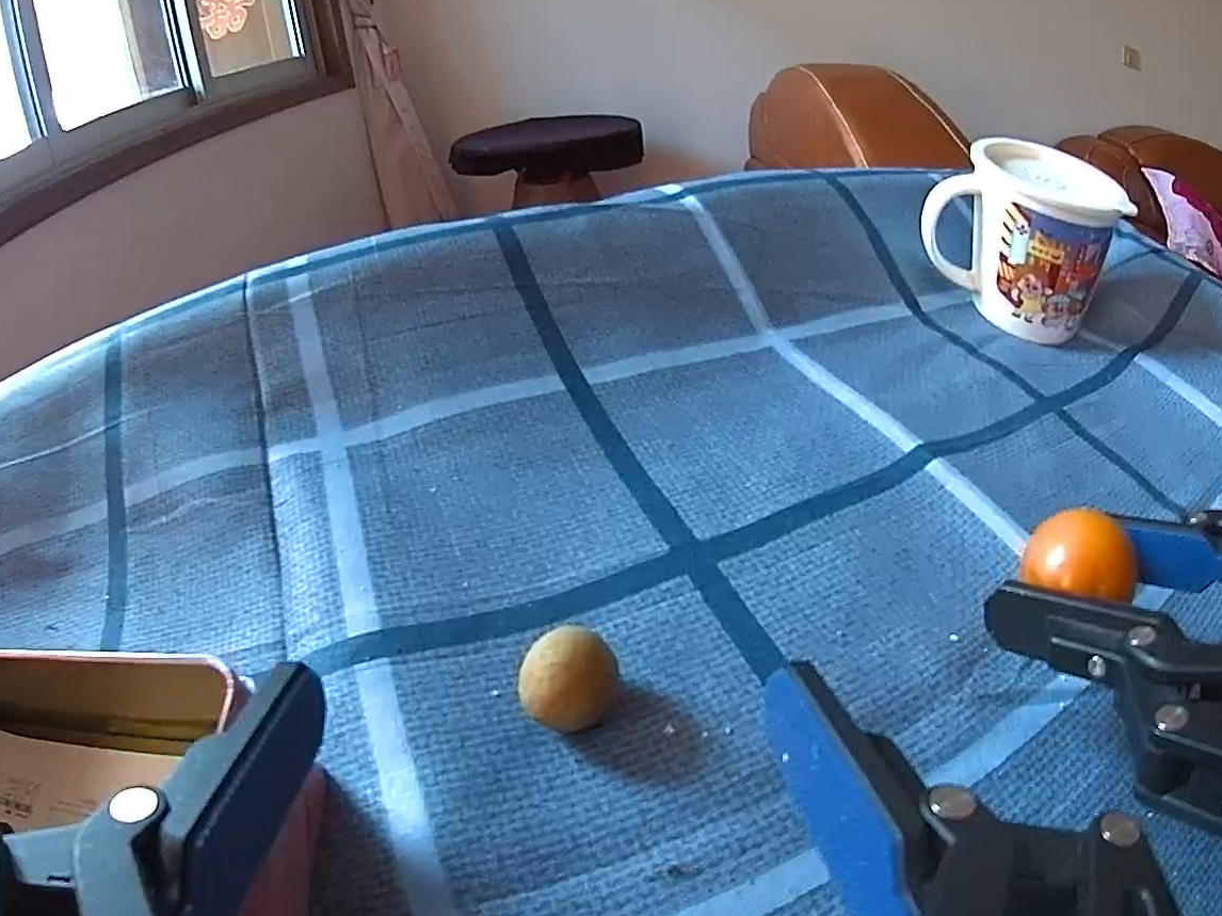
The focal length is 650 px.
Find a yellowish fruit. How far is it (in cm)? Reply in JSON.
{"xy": [569, 672], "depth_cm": 15.4}
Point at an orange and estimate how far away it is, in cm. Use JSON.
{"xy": [1079, 552], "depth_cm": 11.7}
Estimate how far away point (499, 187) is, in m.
2.087
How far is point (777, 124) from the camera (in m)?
1.378
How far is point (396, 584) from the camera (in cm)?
20.1
